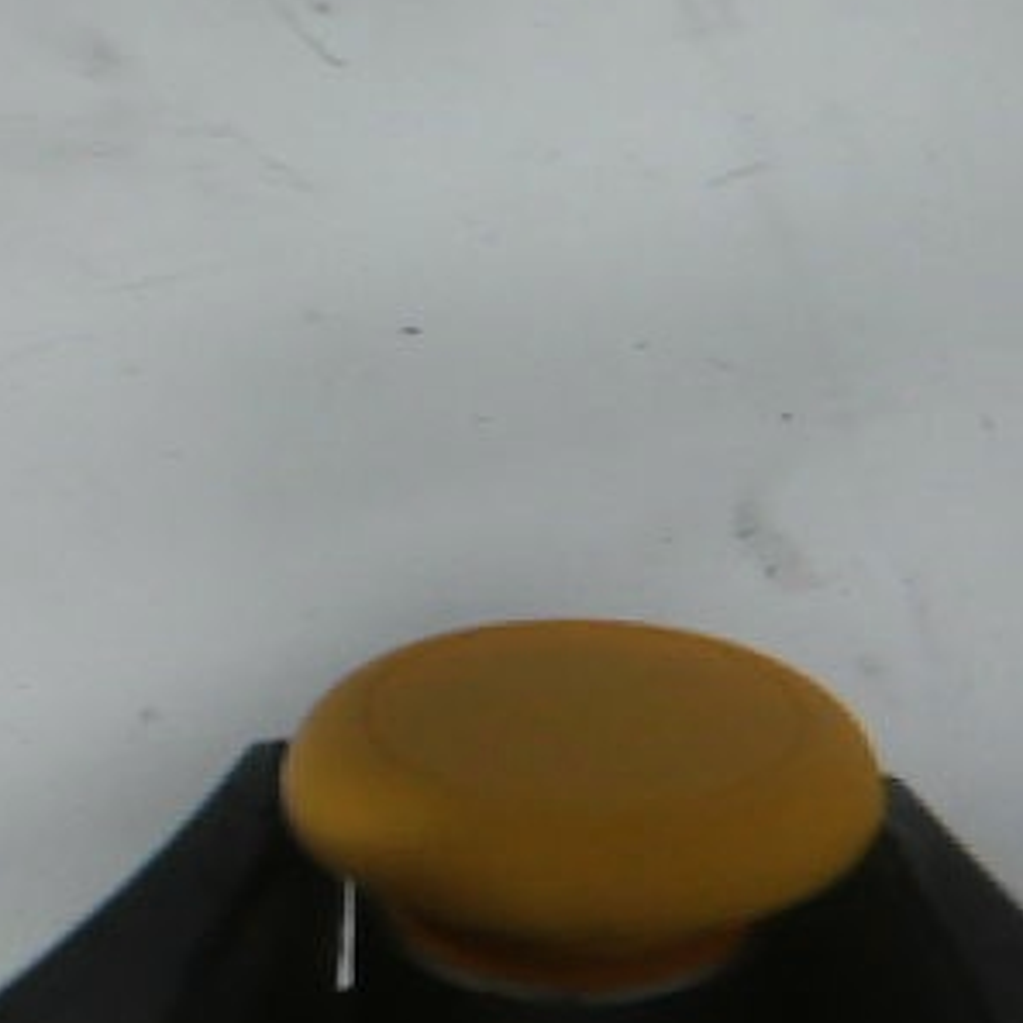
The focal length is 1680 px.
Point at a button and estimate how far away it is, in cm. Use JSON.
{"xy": [570, 804], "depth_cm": 10.0}
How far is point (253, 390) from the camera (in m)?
0.238
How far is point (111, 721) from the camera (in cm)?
23.6
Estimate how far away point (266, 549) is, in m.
0.238
